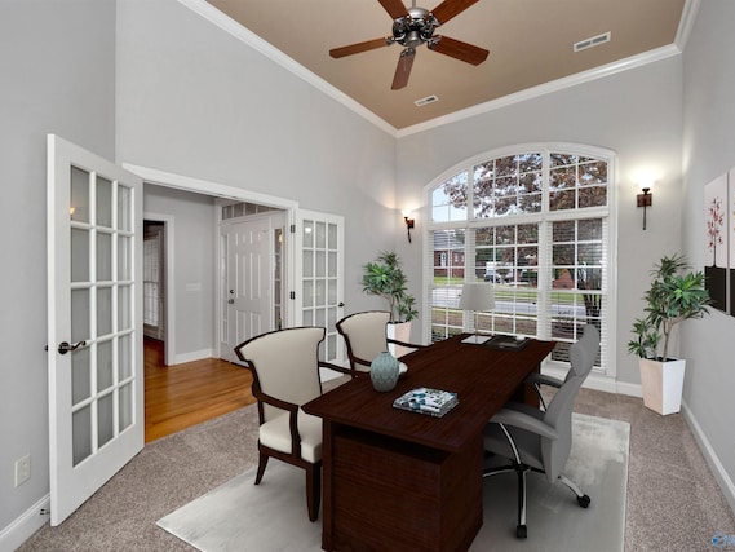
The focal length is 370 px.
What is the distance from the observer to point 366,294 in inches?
211

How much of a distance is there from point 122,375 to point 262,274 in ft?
8.23

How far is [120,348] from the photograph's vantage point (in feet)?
8.17

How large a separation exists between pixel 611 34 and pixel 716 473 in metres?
3.85

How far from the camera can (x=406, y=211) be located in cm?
592

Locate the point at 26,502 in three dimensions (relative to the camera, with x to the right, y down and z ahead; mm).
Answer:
(-1787, 1184, 1839)

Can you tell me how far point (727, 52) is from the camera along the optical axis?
8.31 ft

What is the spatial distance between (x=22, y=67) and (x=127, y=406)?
2.16 meters

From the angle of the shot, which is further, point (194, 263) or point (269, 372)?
point (194, 263)

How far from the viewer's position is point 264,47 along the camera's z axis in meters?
3.74

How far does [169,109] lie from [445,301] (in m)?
4.26

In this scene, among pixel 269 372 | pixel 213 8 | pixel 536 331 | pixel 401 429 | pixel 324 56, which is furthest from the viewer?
pixel 536 331

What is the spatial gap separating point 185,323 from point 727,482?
18.8 feet

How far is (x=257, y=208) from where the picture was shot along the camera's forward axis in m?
4.99

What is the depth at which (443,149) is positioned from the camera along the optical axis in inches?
219

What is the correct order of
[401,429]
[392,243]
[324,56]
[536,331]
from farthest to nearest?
[392,243] > [536,331] > [324,56] > [401,429]

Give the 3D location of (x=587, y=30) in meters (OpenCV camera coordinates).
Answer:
(2.11, -2.36, 3.63)

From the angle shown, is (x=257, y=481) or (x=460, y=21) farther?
(x=460, y=21)

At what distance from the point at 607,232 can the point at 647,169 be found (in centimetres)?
74

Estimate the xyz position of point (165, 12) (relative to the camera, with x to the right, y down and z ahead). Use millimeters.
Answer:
(-1639, -2138, 2903)

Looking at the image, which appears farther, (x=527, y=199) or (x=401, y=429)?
(x=527, y=199)

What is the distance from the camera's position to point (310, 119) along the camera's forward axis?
14.5 ft

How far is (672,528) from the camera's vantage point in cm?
202
